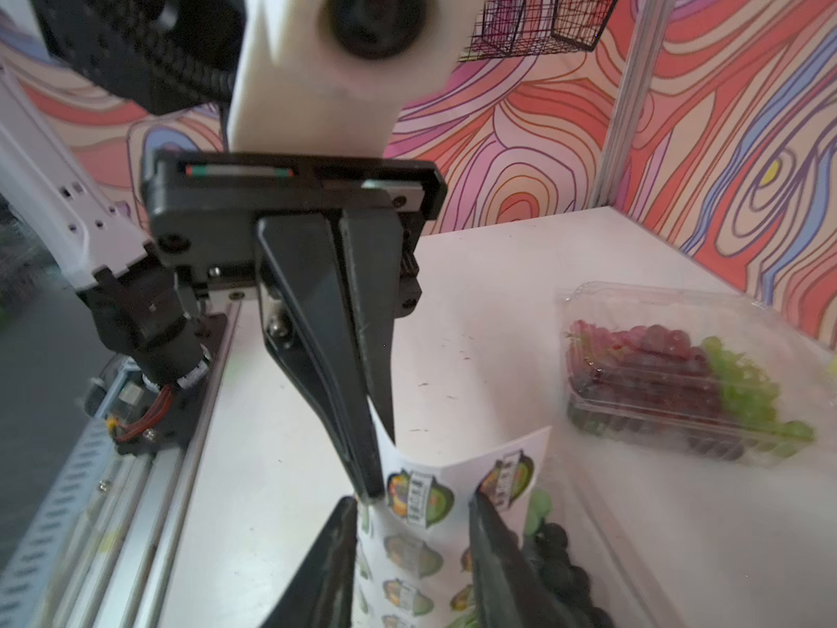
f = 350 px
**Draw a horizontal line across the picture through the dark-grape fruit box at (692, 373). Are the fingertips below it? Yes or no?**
Yes.

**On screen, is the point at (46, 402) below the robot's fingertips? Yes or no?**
No.

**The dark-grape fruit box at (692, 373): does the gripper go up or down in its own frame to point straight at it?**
It's down.

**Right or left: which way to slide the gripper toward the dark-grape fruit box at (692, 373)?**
For the dark-grape fruit box at (692, 373), it's right.

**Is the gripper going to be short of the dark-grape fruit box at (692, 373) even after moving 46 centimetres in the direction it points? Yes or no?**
no

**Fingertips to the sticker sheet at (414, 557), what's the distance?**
The sticker sheet at (414, 557) is 1.9 centimetres away.

